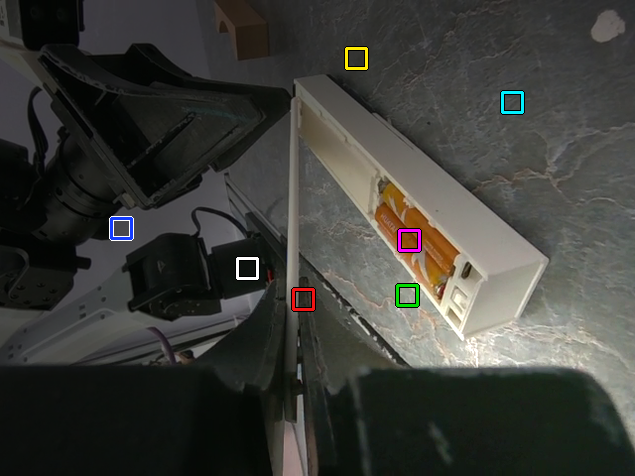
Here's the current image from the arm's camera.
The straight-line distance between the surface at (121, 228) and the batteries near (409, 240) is sixty-eight centimetres.
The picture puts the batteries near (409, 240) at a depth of fifteen centimetres.
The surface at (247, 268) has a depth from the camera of forty-seven centimetres.
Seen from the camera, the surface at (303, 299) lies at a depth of twelve centimetres.
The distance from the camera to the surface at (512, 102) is twelve centimetres.
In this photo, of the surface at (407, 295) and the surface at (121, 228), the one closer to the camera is the surface at (407, 295).
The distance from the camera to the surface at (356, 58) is twenty centimetres.
